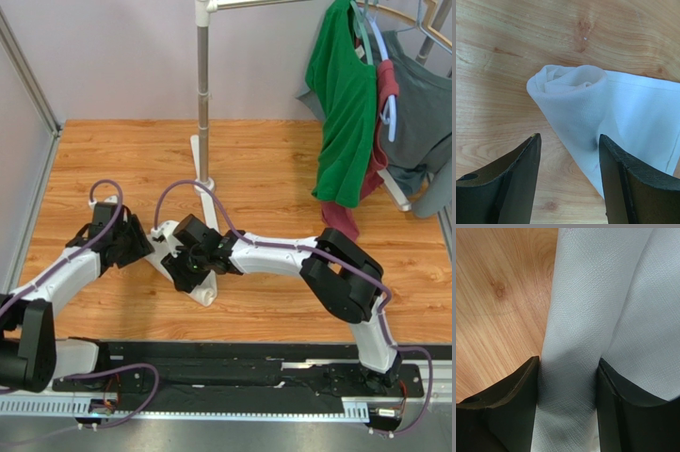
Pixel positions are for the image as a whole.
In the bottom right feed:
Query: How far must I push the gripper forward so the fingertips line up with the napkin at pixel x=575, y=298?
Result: 0.013 m
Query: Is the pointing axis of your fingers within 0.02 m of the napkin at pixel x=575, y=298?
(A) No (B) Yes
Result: A
